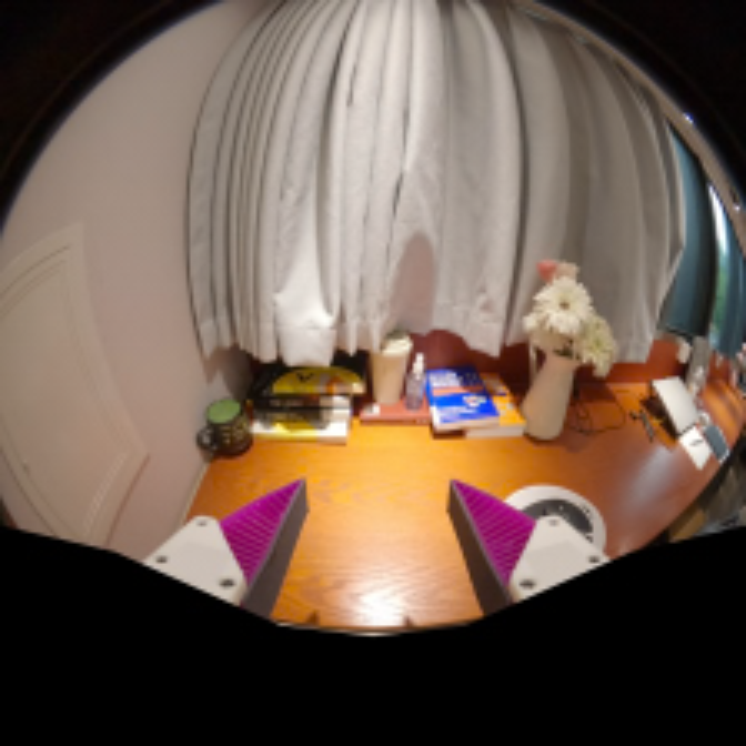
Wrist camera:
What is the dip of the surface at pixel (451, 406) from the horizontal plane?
7°

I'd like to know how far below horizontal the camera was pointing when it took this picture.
32°

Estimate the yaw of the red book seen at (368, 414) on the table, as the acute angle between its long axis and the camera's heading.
88°

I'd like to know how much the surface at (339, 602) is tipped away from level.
0°

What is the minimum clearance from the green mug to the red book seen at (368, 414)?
237 millimeters

